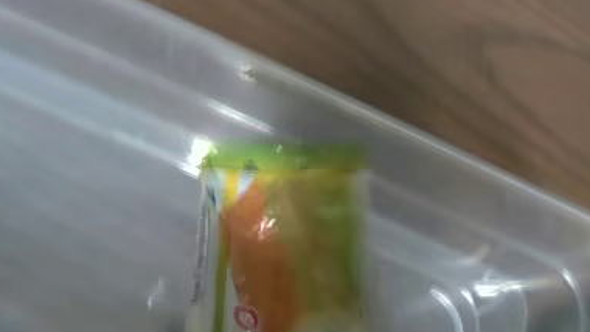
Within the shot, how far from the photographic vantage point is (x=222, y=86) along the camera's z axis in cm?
25.2

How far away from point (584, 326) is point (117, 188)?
0.241 m

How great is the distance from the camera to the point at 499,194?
266 mm

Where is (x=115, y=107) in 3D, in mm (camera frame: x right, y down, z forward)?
(-83, -27, 239)

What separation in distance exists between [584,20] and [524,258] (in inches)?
6.58

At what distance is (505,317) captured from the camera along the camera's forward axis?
242mm

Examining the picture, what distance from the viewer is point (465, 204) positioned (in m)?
0.260

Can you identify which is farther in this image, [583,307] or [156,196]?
[583,307]

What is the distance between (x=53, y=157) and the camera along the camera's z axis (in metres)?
0.228

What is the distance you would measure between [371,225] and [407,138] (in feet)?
0.176

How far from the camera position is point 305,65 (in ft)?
0.886

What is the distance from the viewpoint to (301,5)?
0.282 m

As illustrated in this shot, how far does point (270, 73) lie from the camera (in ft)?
0.863

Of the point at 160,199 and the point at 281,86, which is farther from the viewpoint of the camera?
the point at 281,86

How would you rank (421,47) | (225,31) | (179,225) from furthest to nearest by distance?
(421,47) > (225,31) > (179,225)

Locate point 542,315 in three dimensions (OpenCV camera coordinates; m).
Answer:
(0.126, 0.076, 0.247)
